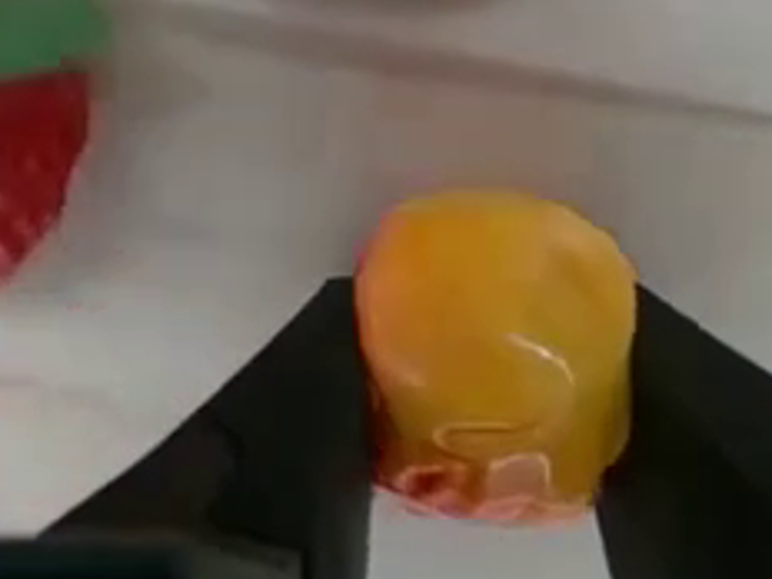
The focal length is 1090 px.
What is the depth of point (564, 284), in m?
0.087
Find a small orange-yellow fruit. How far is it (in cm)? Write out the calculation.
Location: (494, 354)
Edges: (495, 191), (495, 517)
Apparent span = 517 - 191 = 326 px
Actual span ≈ 2.7 cm
Distance from the camera = focal length · actual span / apparent span = 1090 · 2.7 / 326 = 9.0 cm
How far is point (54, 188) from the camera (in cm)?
10.0
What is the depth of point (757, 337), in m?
0.113
